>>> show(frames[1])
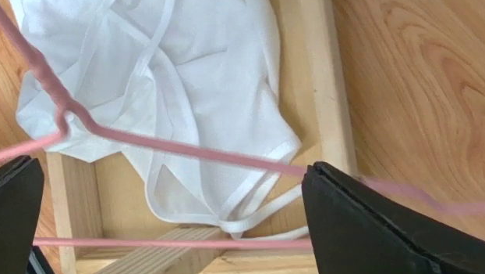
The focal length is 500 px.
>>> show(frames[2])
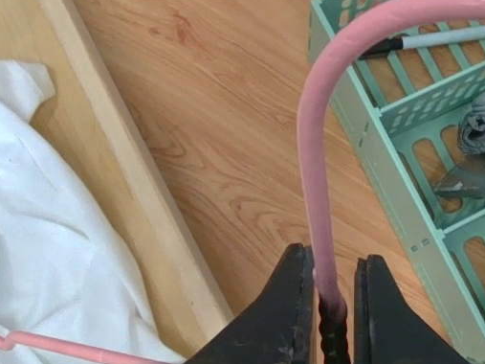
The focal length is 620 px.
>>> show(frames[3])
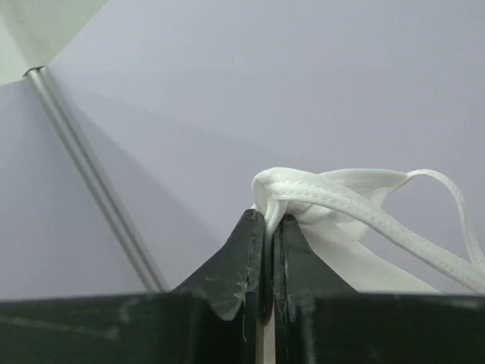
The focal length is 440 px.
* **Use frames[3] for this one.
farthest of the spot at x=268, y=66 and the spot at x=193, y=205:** The spot at x=193, y=205.
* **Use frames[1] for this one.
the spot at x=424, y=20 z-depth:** 37 cm.
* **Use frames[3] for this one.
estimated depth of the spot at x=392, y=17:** 41 cm.
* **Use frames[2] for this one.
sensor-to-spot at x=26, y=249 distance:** 43 cm.
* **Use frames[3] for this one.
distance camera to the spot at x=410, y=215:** 47 cm.
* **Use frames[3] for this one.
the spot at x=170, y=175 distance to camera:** 63 cm.
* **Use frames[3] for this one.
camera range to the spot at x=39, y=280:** 63 cm.
